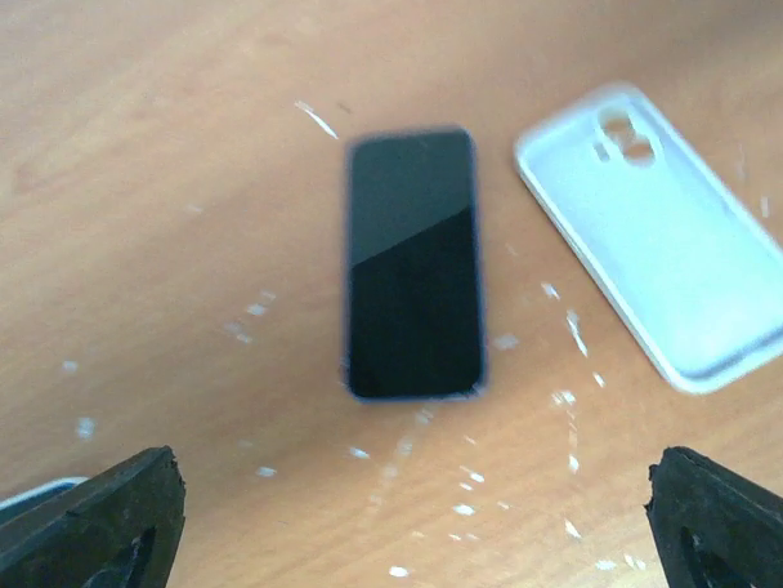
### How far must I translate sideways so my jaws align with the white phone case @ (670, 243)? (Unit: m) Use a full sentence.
I need to move sideways to line up with the white phone case @ (670, 243), and the move is 0.129 meters right.

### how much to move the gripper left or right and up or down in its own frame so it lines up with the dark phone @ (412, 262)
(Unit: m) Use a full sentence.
To center the dark phone @ (412, 262) on the tool axis, the gripper moves 0.001 meters left and 0.024 meters down.

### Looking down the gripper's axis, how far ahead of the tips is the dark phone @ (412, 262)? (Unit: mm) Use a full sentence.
In the gripper's forward direction, the gap from the tips to the dark phone @ (412, 262) measures 177 millimeters.

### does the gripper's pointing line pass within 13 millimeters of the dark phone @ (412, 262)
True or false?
False.

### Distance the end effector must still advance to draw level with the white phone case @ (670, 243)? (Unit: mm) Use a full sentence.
The approach-axis offset between the TCP and the white phone case @ (670, 243) is 170 millimeters.

